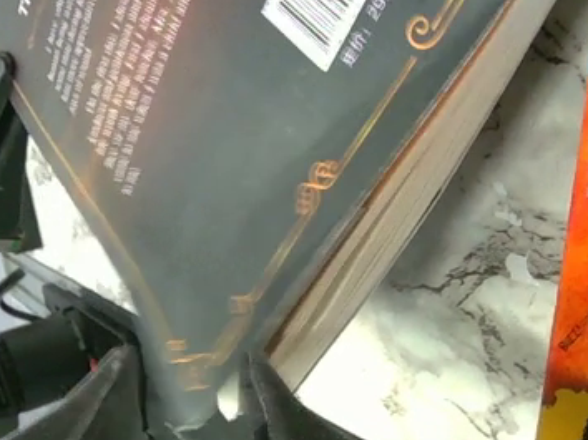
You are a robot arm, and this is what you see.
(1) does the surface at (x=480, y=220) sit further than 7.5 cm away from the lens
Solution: yes
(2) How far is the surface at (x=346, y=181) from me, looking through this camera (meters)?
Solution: 0.136
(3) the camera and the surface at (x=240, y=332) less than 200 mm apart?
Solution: yes
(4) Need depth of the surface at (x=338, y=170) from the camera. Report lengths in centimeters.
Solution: 13.7
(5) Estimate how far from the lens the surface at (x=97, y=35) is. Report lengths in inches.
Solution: 7.8
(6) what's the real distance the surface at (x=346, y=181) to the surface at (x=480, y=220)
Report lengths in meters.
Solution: 0.047
